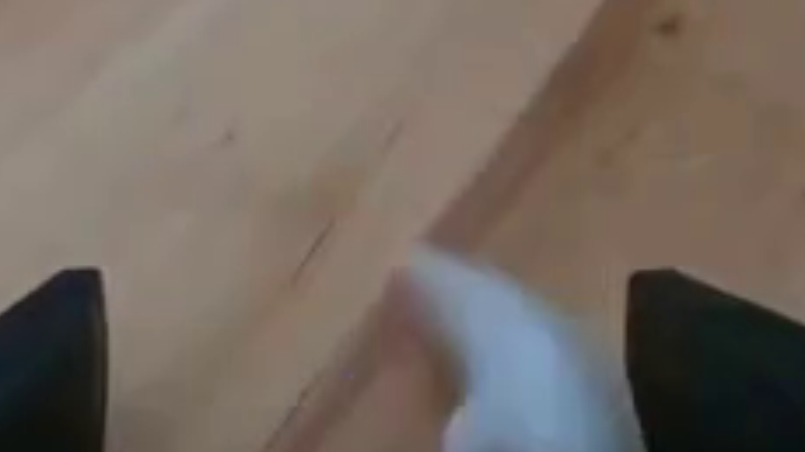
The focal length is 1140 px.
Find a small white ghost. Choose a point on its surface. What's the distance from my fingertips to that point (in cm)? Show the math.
Where the fingertips would meet: at (410, 321), depth ~ 11.0 cm
Small white ghost: at (544, 443), depth ~ 10.9 cm
Forward = object depth - fingertip depth = 10.9 - 11.0 = -0.1 cm
Right of the fingertips ~ 1.3 cm
Down from the fingertips ~ 1.2 cm
Distance = sqrt(forward**2 + right**2 + down**2) = sqrt((-0.1)**2 + 1.3**2 + 1.2**2) = 1.8 cm
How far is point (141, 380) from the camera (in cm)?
12.2
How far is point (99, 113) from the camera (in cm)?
14.6
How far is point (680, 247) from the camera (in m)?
0.136
